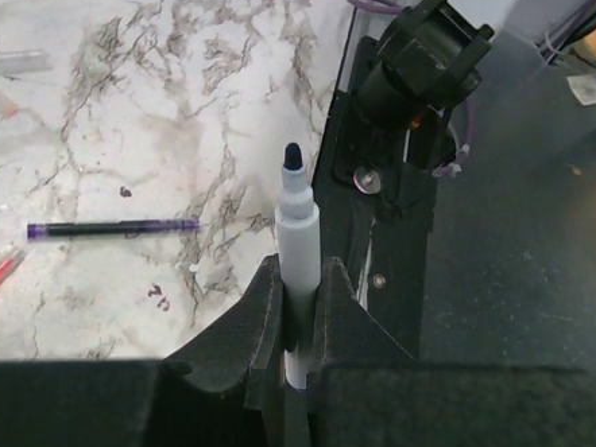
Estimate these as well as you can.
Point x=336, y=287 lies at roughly 12 cm from the camera.
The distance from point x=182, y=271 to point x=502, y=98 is 47 cm.
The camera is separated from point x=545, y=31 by 73 cm.
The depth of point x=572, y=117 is 70 cm.
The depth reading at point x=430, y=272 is 49 cm.
